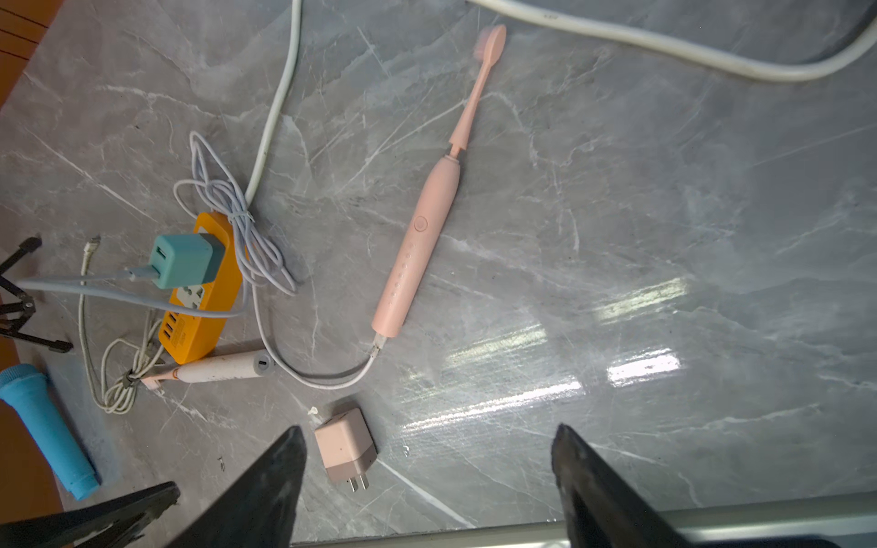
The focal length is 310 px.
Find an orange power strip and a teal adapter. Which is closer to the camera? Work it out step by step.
Orange power strip: pixel (187, 334), depth ~ 32.6 cm
Teal adapter: pixel (187, 255), depth ~ 26.5 cm
Depths: 26.5 < 32.6
Closer: teal adapter
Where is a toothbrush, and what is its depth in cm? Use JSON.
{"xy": [443, 181], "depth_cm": 22.1}
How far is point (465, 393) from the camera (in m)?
0.249
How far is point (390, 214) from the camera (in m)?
0.261
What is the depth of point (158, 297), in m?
0.391
